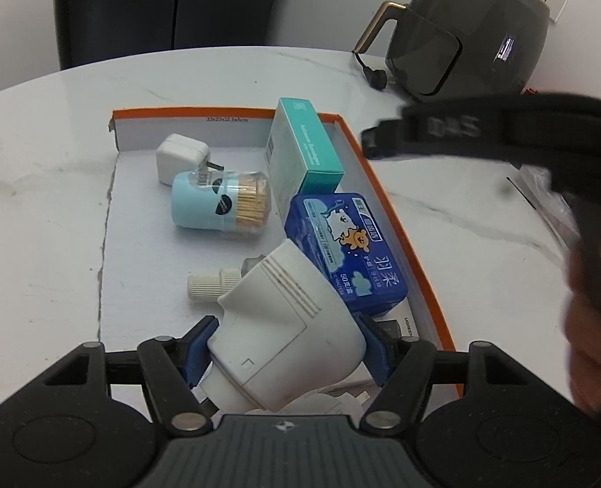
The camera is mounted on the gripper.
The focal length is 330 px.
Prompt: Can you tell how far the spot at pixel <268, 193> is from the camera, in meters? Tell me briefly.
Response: The spot at pixel <268, 193> lies at roughly 0.249 m from the camera.

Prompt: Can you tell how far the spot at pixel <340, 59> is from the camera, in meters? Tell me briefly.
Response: The spot at pixel <340, 59> lies at roughly 0.566 m from the camera.

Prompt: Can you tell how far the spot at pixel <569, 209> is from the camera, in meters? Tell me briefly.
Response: The spot at pixel <569, 209> lies at roughly 0.396 m from the camera.

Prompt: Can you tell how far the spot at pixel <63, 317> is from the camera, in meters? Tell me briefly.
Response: The spot at pixel <63, 317> lies at roughly 0.187 m from the camera.

